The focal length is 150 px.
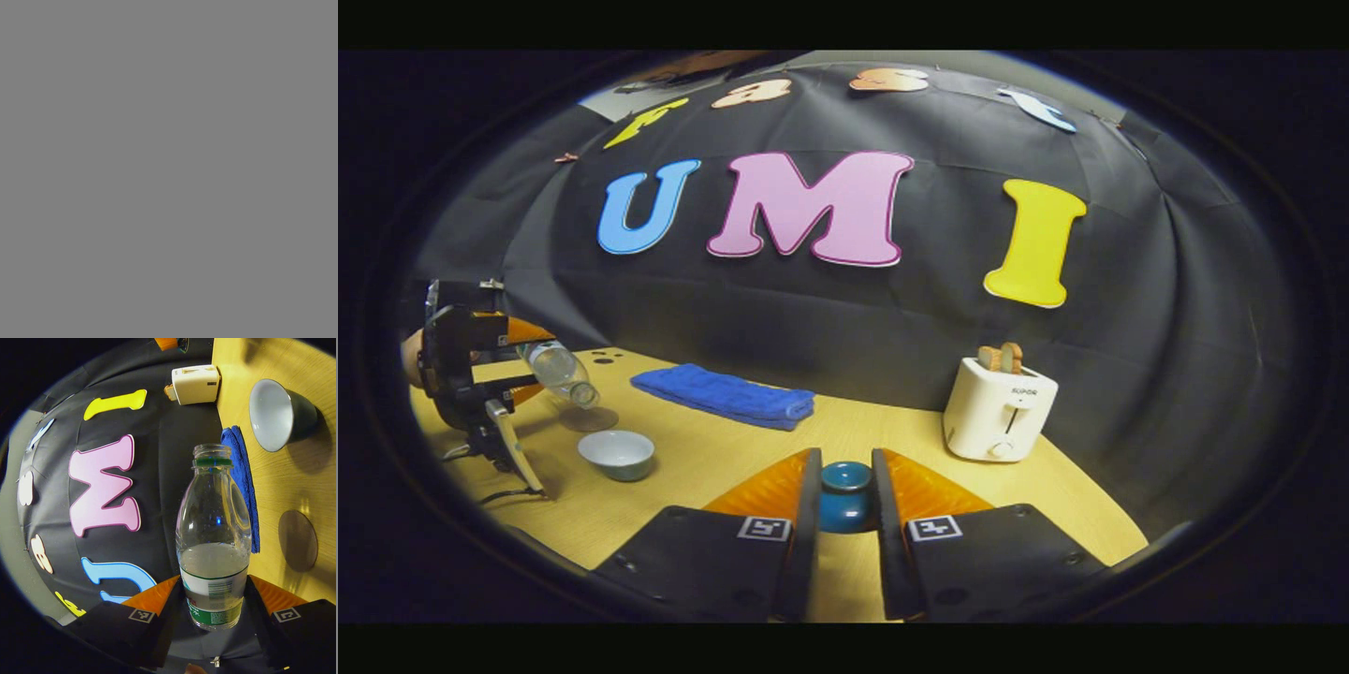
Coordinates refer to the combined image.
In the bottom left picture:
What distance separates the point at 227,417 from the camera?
34.4cm

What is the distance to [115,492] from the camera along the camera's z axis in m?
0.44

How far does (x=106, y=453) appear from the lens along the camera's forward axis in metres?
0.44

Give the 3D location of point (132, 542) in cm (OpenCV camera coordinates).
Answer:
(-11.4, 12.5, 44.2)

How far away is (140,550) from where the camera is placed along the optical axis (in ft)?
1.45

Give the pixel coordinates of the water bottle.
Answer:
(213, 533)

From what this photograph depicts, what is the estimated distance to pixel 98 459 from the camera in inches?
17.59

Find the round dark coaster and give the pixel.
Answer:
[298, 540]

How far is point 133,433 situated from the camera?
0.44 meters

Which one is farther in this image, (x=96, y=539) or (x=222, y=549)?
(x=96, y=539)

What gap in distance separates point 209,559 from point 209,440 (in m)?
0.45

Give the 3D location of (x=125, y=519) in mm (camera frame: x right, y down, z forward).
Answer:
(-131, 44, 440)

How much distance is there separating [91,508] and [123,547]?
7.00 inches

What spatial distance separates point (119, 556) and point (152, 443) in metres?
0.42

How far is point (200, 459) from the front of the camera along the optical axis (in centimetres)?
9.6

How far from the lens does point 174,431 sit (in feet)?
1.43

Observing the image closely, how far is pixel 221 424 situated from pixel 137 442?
0.29 m

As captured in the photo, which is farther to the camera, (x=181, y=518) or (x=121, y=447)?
(x=121, y=447)
